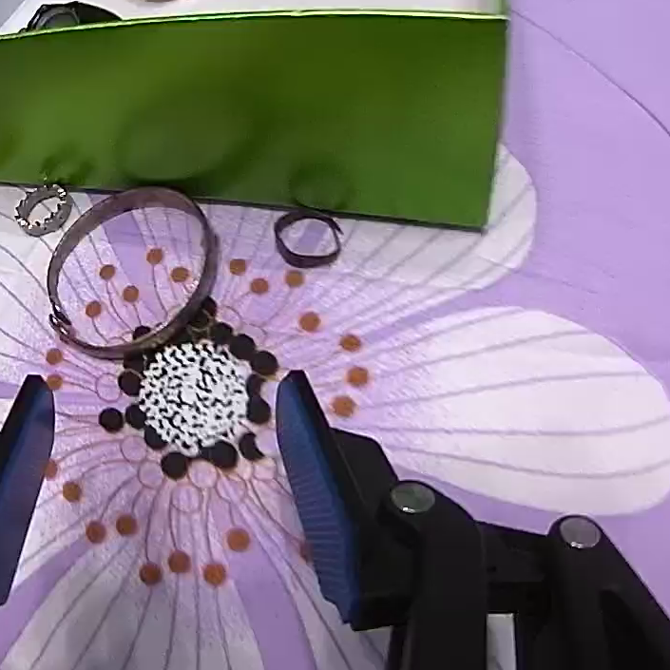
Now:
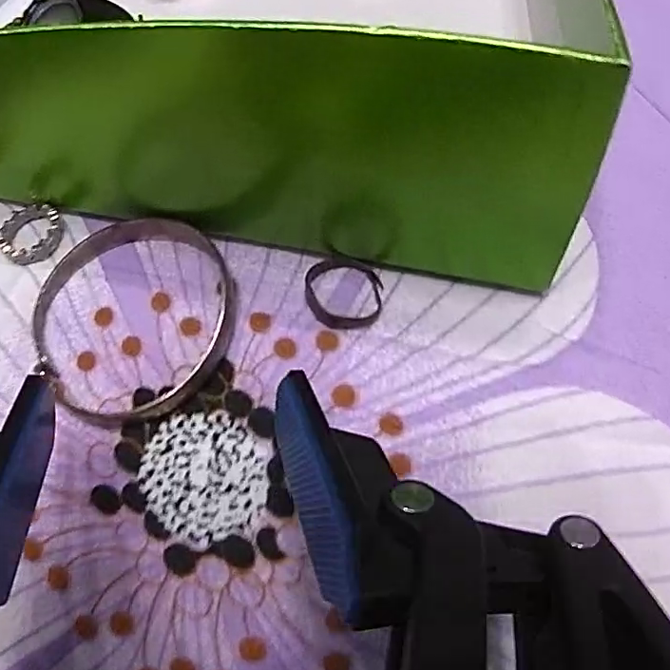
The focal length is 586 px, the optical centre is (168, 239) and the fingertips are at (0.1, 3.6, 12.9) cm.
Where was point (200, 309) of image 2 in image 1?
[187, 260]
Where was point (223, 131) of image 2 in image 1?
[204, 111]
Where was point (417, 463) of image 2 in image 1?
[373, 374]
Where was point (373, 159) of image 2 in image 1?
[334, 126]
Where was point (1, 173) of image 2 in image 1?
[15, 162]
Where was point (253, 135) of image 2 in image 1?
[229, 113]
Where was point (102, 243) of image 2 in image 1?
[103, 213]
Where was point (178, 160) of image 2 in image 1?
[166, 139]
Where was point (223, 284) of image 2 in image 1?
[207, 239]
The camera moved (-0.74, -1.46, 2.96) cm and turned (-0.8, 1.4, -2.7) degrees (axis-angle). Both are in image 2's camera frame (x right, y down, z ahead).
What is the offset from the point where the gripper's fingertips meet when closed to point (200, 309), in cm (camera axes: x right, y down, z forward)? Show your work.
Match in image 1: (187, 260)
Lens distortion: small
Corrected for the turn = (187, 260) rotated by (0.8, -1.4, 2.7) degrees = (172, 252)
Parallax in y = 252 - 309 = -57 px
Pixels from centre = 252 - 239 = 13 px
Depth = (focal length * move down - pixels from centre * move ahead) / parallax = (586 * (-1.46) - 13 * 2.96) / (-57) = (-855.56 - 38.48) / (-57) = -894.04 / (-57) = 15.7 cm
Right of the camera = (x - centre x) * depth / focal length = (200 - 168) * 15.7 / 586 = 0.9 cm
Down from the camera = (y - centre y) * depth / focal length = (309 - 239) * 15.7 / 586 = 1.9 cm
From the fingertips = (right, down, depth) - fingertips = (0.9, 1.9, 15.7) - (0.1, 3.6, 12.9) = (0.8, -1.7, 2.8) cm
Would closing now pinch that exact spot? no
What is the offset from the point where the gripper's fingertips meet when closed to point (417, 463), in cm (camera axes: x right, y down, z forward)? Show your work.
Match in image 1: (373, 374)
Lens distortion: too large to triangulate
Depth: about 11.7 cm
Right of the camera: about 5.6 cm
Down from the camera: about 5.1 cm
From the fingertips = (right, down, depth) - fingertips = (5.6, 5.1, 11.7) - (0.1, 3.6, 12.9) = (5.5, 1.5, -1.2) cm
Would closing now pinch that exact spot? no
